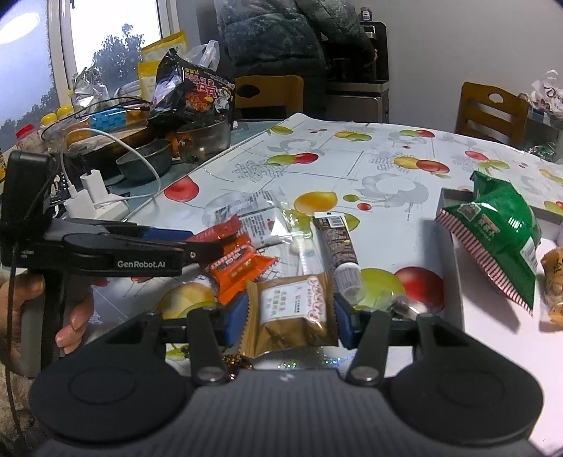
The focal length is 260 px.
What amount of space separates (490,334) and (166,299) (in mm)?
276

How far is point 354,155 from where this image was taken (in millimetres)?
446

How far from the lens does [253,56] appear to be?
0.777m

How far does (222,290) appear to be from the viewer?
0.198 m

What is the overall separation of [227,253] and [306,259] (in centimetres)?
7.3

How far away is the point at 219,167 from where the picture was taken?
43.6 cm

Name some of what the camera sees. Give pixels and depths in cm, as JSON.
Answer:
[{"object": "small brown pastry packet", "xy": [290, 313], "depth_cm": 13.1}]

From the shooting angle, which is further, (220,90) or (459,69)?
(459,69)

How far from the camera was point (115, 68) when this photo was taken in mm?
2300

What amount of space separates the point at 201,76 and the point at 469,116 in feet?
4.311

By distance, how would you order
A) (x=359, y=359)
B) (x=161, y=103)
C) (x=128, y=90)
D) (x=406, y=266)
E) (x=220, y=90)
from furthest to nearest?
(x=128, y=90) > (x=220, y=90) > (x=161, y=103) > (x=406, y=266) > (x=359, y=359)

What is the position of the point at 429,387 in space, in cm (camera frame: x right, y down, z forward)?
(3.3, 3.5, 4.6)

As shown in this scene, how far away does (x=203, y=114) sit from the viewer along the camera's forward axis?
0.519 meters

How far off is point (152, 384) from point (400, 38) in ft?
5.178

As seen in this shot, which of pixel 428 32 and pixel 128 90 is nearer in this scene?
pixel 128 90

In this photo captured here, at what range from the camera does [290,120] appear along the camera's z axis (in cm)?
64.4

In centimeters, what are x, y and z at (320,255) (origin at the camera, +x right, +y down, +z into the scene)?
(3.2, 1.9, 24.5)

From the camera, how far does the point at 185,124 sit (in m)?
0.466
